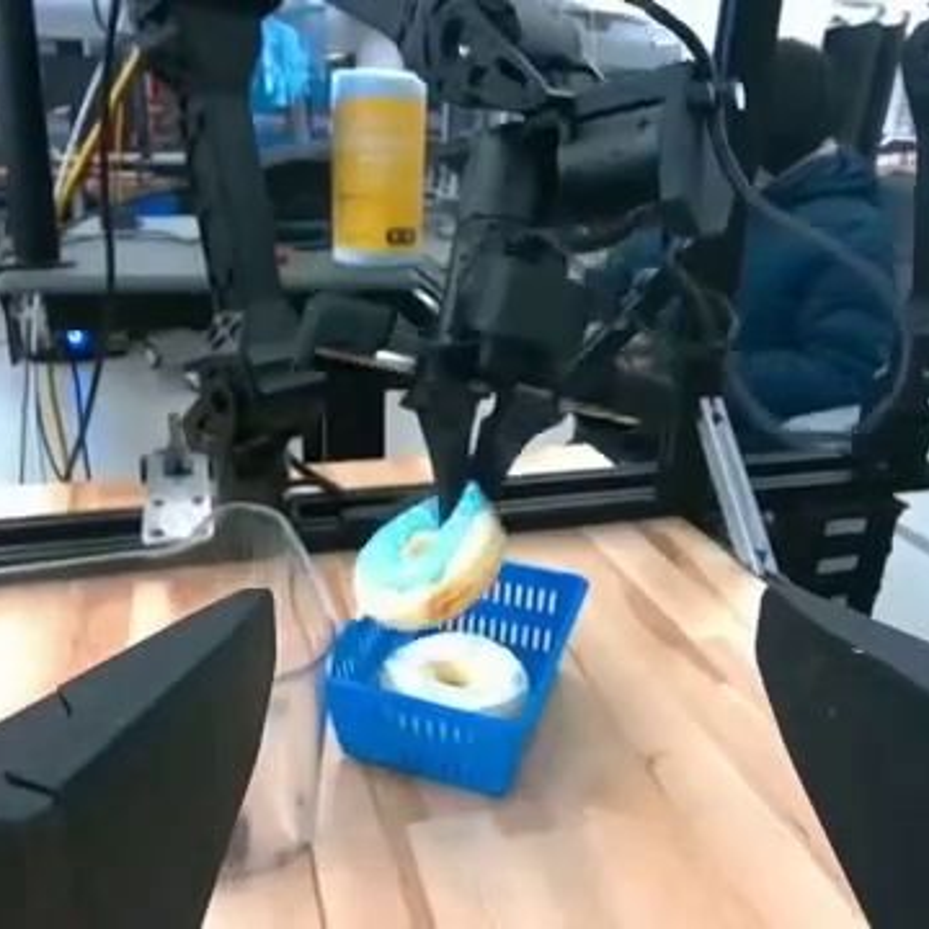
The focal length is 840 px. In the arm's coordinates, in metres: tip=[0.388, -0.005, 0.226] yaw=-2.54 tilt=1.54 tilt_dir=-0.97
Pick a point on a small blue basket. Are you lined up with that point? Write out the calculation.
Small blue basket: at (491, 718)
Going straight down, the gripper lands: below the image
Offset right in the image ≈ 0.016 m
Offset up in the image ≈ 0.226 m
Image right, in the arm's axes = (cos(yaw), sin(yaw)) = (cos(-2.54), sin(-2.54)) = (-0.824, -0.566)
Image up, in the arm's axes = (-sin(yaw), cos(yaw)) = (0.566, -0.824)
Move = offset right × image right + offset up × image up = 0.016 × (-0.824, -0.566) + 0.226 × (0.566, -0.824) = (0.115, -0.195) m
Goal = tip + move = (0.388, -0.005) + (0.115, -0.195) = (0.503, -0.200) m
Distance to move = √(0.115² + (-0.195)²) = 0.226 m
Lined up (within 0.02 m)? 0.226 ≥ 0.02, so no
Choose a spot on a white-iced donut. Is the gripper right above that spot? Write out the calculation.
White-iced donut: at (452, 674)
Going straight down, the gripper lands: below the image
Offset right in the image ≈ -0.001 m
Offset up in the image ≈ 0.293 m
Image right, in the arm's axes = (cos(yaw), sin(yaw)) = (cos(-2.54), sin(-2.54)) = (-0.824, -0.566)
Image up, in the arm's axes = (-sin(yaw), cos(yaw)) = (0.566, -0.824)
Move = offset right × image right + offset up × image up = -0.001 × (-0.824, -0.566) + 0.293 × (0.566, -0.824) = (0.167, -0.241) m
Goal = tip + move = (0.388, -0.005) + (0.167, -0.241) = (0.555, -0.246) m
Distance to move = √(0.167² + (-0.241)²) = 0.293 m
Lined up (within 0.02 m)? 0.293 ≥ 0.02, so no
